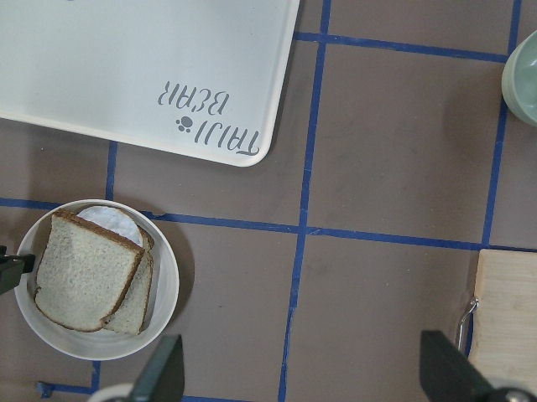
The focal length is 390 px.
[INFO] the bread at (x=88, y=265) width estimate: 0.105m
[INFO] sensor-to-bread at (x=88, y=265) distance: 0.451m
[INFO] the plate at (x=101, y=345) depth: 0.493m
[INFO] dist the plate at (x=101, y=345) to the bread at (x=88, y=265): 0.116m
